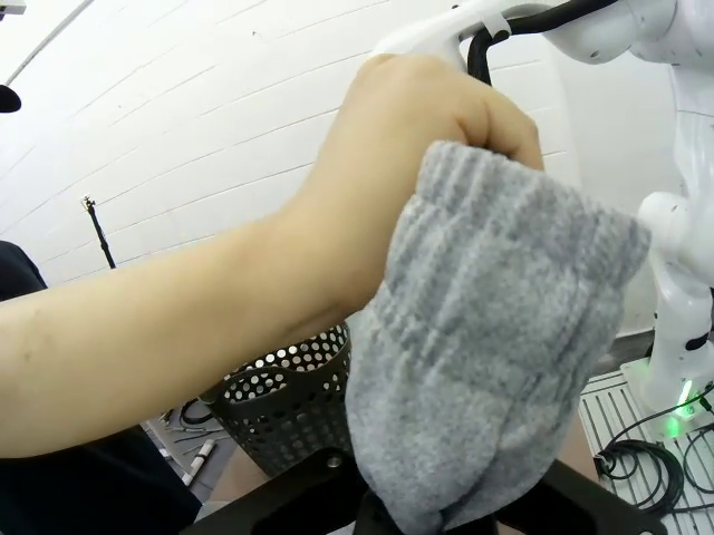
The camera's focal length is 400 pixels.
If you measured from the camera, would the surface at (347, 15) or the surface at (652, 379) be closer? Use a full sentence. In this photo, of the surface at (347, 15) and the surface at (652, 379), the one closer to the camera is the surface at (652, 379).
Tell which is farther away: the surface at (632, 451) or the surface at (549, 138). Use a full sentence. Of the surface at (632, 451) and the surface at (549, 138), the more remote from the camera is the surface at (549, 138).
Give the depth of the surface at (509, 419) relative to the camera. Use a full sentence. From the viewpoint of this photo, the surface at (509, 419) is 7 centimetres away.
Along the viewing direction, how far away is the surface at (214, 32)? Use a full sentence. Relative to the camera, the surface at (214, 32) sits at a depth of 147 centimetres.
